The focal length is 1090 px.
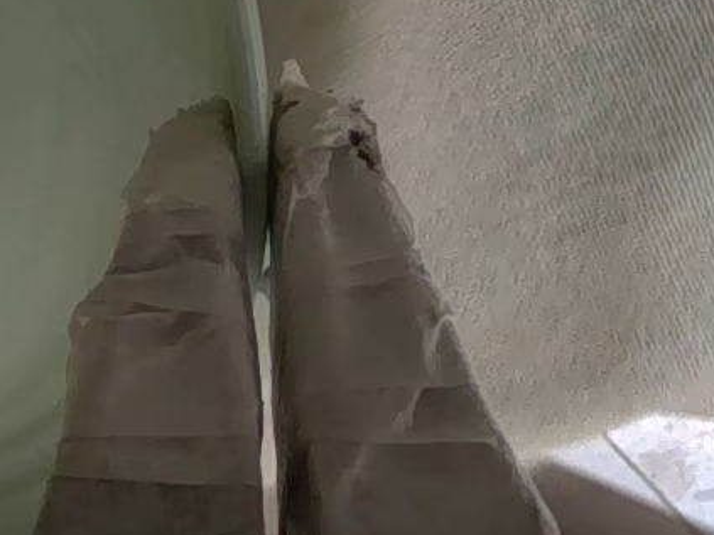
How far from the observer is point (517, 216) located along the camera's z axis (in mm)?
140

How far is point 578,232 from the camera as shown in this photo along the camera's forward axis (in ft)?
0.461

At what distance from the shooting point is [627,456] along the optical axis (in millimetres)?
682

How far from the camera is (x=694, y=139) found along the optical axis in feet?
0.432

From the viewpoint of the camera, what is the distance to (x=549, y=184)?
138 mm

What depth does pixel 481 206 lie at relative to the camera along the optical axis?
0.140 metres

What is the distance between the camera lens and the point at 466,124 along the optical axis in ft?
0.444

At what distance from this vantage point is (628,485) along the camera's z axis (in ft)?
2.224
